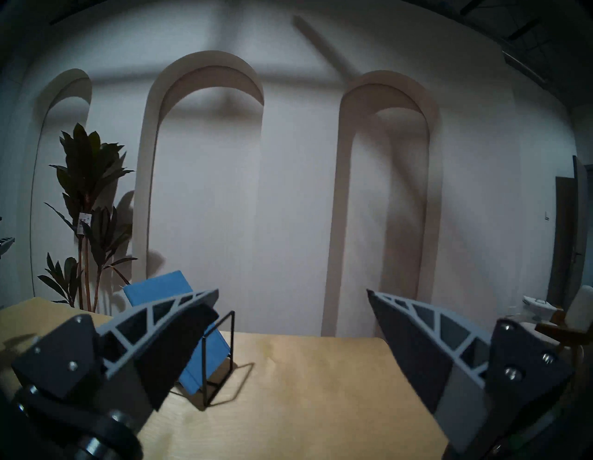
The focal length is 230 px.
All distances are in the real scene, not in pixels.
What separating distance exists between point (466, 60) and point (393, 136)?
0.985 m

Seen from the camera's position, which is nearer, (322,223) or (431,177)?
(322,223)

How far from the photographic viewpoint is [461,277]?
1530 mm

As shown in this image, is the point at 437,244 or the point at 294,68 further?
the point at 437,244

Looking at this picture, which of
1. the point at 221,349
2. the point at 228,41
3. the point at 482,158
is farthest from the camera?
the point at 482,158

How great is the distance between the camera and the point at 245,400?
1.250 feet

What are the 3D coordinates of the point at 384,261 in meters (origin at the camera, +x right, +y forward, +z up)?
(0.700, 1.691, -0.243)

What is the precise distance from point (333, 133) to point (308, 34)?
29.60 inches

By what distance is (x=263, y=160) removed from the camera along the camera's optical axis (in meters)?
1.415

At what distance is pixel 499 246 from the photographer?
1.549 meters

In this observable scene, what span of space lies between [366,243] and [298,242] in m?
0.566

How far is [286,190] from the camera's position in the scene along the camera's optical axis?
56.36 inches

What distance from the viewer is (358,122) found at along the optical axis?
1.643 meters

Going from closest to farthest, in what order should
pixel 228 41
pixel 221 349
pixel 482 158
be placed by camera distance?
pixel 221 349 < pixel 228 41 < pixel 482 158

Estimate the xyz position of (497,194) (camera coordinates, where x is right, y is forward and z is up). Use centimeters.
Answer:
(160.9, 153.4, 27.5)

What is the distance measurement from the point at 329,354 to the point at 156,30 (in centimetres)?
223.4

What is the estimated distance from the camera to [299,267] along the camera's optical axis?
1.455 meters

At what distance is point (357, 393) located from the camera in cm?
41.4

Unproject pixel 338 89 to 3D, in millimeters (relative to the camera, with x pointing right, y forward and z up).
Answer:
(302, 1425, 936)

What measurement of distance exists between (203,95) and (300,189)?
1.028 meters

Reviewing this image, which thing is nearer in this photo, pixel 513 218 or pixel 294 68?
pixel 294 68

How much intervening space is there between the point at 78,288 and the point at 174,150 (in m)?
1.118

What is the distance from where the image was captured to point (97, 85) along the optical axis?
1.299 metres
